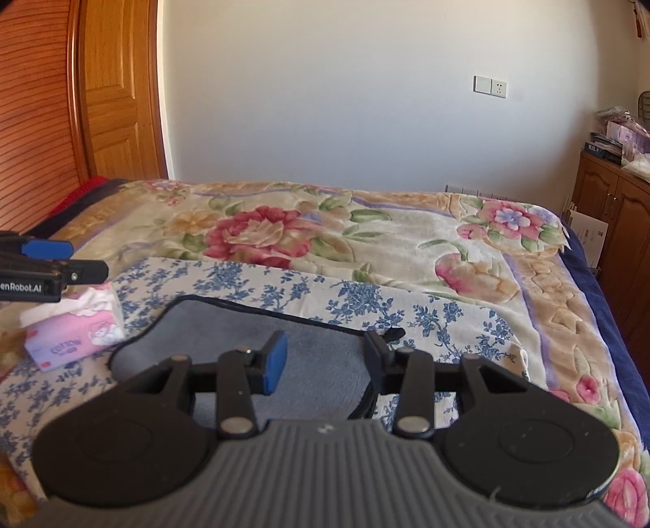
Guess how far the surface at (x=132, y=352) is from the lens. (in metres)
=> It's about 0.295 metres away.
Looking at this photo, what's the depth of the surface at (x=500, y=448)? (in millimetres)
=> That's 43 millimetres.
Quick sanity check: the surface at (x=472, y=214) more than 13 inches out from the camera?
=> yes
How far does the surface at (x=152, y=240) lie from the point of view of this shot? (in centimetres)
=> 64.9 centimetres from the camera.
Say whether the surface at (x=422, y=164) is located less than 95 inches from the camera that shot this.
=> yes
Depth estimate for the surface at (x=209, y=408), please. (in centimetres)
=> The surface at (x=209, y=408) sits about 23.0 centimetres away.
